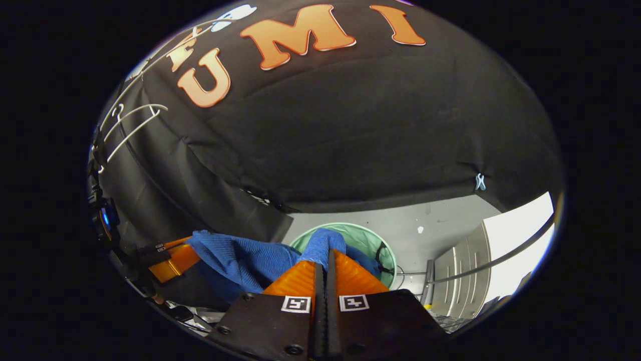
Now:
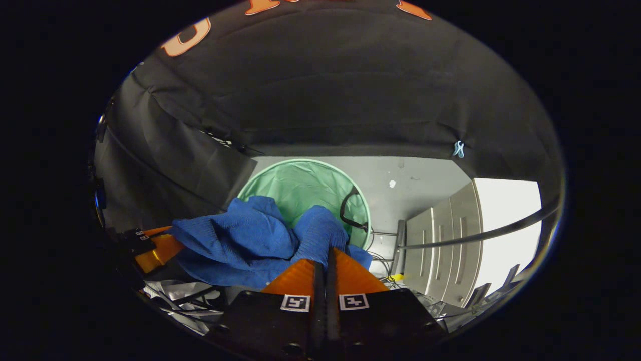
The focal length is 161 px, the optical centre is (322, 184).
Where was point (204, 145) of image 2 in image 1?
[244, 202]
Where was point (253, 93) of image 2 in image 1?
[287, 157]
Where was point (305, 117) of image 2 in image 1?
[335, 177]
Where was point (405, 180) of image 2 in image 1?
[433, 224]
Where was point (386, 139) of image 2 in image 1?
[410, 188]
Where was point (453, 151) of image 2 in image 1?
[475, 185]
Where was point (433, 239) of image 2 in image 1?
[456, 272]
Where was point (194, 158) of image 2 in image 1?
[235, 212]
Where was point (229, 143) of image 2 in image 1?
[267, 201]
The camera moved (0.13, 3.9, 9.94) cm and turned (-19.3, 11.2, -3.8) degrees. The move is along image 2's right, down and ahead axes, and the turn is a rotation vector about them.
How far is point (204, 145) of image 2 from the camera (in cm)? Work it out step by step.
Match in image 1: (244, 202)
Lens distortion: too large to triangulate
Estimated depth ≈ 72.5 cm
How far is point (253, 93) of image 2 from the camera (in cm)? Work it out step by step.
Match in image 1: (287, 157)
Lens distortion: too large to triangulate
Estimated depth ≈ 54.6 cm
